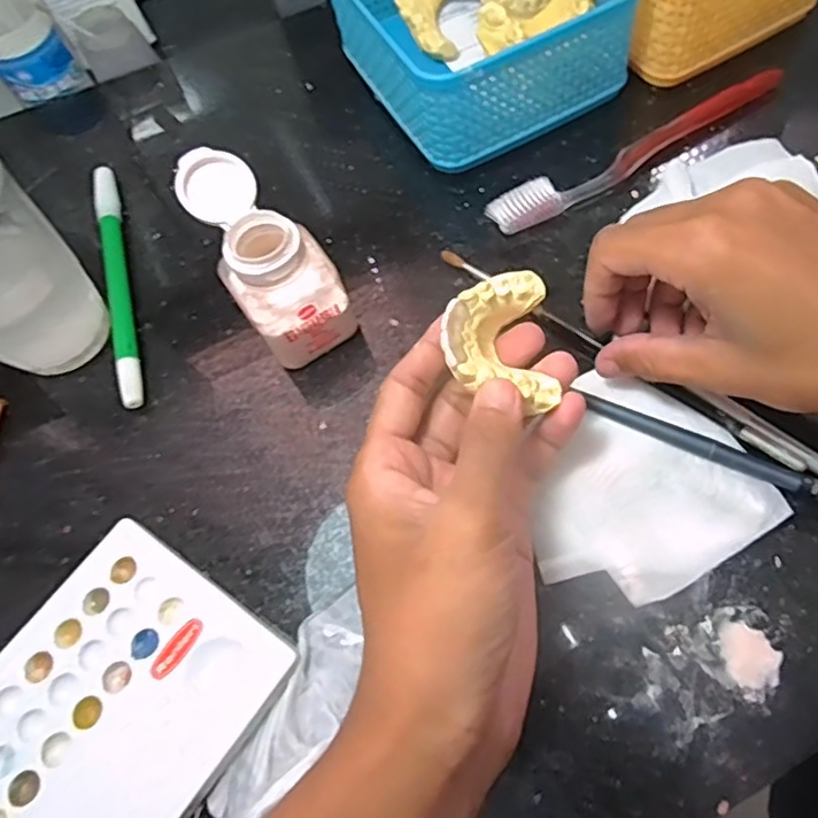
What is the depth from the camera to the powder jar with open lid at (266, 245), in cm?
29.2
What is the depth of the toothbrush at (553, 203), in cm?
35.8
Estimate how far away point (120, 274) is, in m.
0.325
